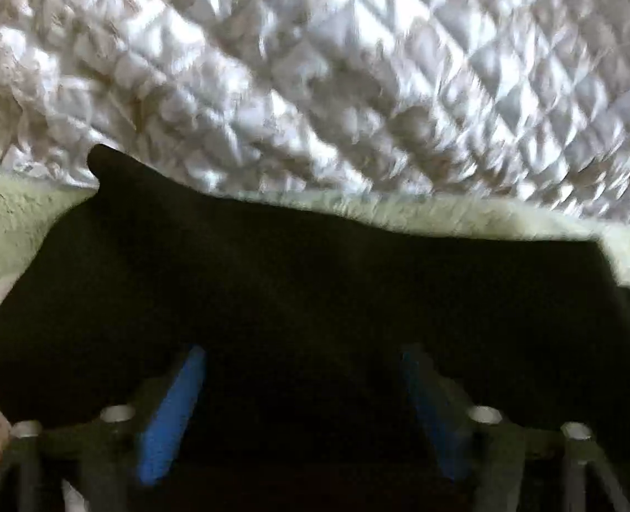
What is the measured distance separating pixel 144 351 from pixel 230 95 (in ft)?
0.426

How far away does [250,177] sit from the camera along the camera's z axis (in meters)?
0.189

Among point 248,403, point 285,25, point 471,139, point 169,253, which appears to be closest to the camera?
point 248,403

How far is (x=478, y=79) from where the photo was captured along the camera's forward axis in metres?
0.162

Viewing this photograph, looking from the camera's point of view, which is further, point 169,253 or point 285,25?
point 285,25

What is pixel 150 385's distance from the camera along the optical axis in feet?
0.257

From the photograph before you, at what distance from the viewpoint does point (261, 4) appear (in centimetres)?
13.0

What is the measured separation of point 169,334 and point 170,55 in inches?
5.30

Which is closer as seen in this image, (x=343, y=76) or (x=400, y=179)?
(x=343, y=76)

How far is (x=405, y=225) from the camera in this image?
168 millimetres

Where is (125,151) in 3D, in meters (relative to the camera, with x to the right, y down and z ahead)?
(-0.115, -0.064, 0.177)

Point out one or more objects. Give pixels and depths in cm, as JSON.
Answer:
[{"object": "black fabric pants", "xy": [304, 284], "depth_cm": 11.8}, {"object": "quilted bedspread", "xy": [359, 41], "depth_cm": 14.6}]

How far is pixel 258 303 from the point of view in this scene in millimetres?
108

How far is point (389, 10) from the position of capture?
13.7 centimetres

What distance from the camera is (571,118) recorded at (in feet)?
0.571

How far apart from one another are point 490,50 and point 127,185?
0.683ft

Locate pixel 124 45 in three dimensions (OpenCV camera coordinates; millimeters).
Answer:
(-96, -108, 129)

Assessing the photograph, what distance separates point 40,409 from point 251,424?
8.2 centimetres
